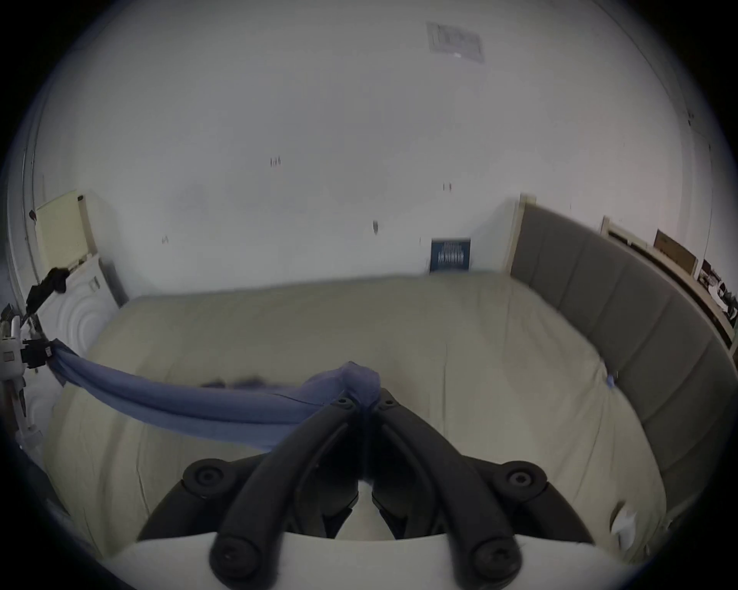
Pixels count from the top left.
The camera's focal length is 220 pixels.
Which one is more distant from the lens: pixel (274, 135) or pixel (536, 416)? Answer in a sentence. Pixel (274, 135) is the farther one.
Which one is more distant from the lens: pixel (497, 397) or pixel (501, 226)? Answer in a sentence. Pixel (501, 226) is the farther one.
Which one is more distant from the lens: pixel (406, 106) or pixel (266, 373)? Answer in a sentence. Pixel (406, 106) is the farther one.
the depth at pixel (232, 173) in centimetres? Answer in a sentence. The camera is 61.0 cm from pixel (232, 173).
Can you measure pixel (232, 173) to pixel (266, 373) in centimetres? Tell me briefly. Around 69.5 cm, point to point.
How far is pixel (536, 416) located from pixel (497, 397) in centimetres? Tell me briefly. ~9.6 cm
How far from pixel (406, 106) is pixel (501, 226) in centimetres? Tell me briefly. ~60.7 cm
